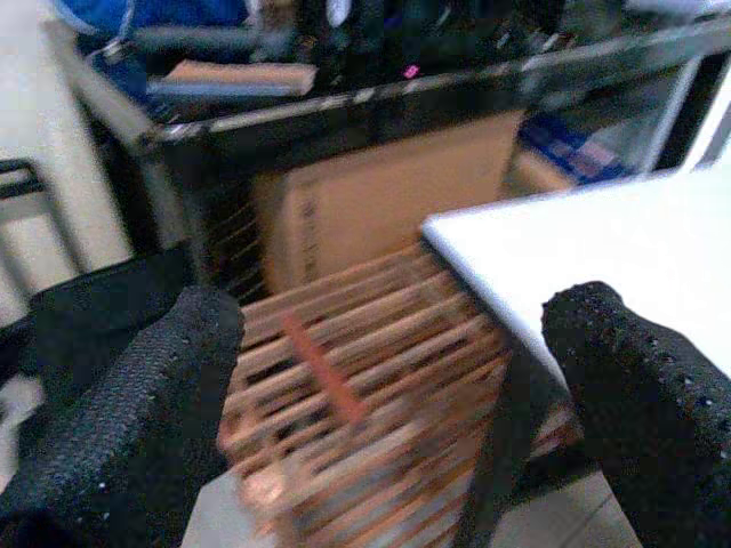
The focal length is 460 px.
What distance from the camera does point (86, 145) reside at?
1012mm

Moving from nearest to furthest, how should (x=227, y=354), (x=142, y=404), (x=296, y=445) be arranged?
(x=142, y=404)
(x=227, y=354)
(x=296, y=445)

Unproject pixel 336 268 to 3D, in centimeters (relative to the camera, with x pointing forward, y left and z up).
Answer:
(67.1, 4.1, 0.0)

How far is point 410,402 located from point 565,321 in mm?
373

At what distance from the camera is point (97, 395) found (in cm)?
6.4

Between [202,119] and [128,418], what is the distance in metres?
0.437

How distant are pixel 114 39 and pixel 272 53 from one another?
27.0 cm

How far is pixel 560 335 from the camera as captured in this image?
0.321 ft

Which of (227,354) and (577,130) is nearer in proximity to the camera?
(227,354)

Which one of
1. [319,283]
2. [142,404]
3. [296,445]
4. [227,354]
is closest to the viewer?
[142,404]

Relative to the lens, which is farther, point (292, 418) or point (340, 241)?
point (340, 241)

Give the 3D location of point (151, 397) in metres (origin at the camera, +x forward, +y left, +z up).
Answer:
(0.064, 0.029, -0.018)

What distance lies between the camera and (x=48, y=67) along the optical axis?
2.993ft

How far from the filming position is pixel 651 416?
0.070 metres

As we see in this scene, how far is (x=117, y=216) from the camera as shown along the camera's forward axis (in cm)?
112.2

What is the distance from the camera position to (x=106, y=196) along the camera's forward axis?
1.088 metres

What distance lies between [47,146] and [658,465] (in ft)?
3.897

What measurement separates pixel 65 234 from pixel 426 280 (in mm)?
900

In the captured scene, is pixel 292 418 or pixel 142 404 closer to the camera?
pixel 142 404

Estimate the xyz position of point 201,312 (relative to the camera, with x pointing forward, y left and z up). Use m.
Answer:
(0.086, 0.030, -0.008)

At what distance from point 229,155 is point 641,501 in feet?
1.527

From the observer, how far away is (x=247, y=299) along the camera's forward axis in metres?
0.604

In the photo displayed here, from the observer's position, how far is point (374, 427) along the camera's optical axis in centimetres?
42.7
